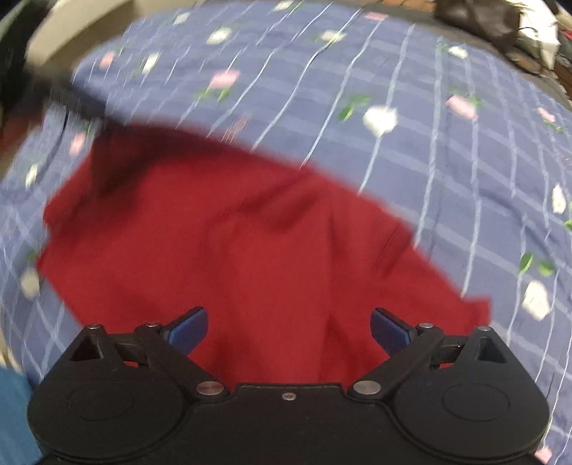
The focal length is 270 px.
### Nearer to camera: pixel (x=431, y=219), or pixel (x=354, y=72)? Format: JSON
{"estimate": "pixel (x=431, y=219)"}

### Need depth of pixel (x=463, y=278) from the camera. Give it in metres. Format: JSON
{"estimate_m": 0.218}

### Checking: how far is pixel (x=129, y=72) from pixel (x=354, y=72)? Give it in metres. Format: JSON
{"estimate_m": 0.506}

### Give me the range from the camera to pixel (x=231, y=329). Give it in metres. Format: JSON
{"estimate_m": 0.204}

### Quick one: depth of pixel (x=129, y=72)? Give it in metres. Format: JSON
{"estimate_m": 0.444}

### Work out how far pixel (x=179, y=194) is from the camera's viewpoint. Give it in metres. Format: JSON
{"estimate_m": 0.263}

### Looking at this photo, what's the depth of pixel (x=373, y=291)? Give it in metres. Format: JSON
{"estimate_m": 0.196}

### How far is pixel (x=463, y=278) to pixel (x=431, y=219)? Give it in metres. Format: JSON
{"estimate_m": 0.069}

